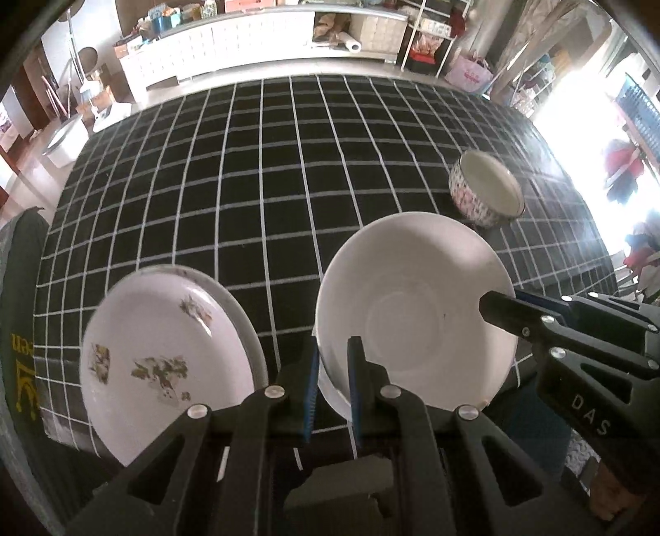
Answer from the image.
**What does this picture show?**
A wide-angle view shows black gripper jaws reaching over a dark, grid-patterned table with white dishes and a small patterned bowl on it, in a cluttered room.

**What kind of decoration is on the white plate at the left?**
It has small printed plant-like designs in muted brown and green.

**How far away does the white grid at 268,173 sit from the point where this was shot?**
28.1 cm.

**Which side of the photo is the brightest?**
The right side, which is overexposed.

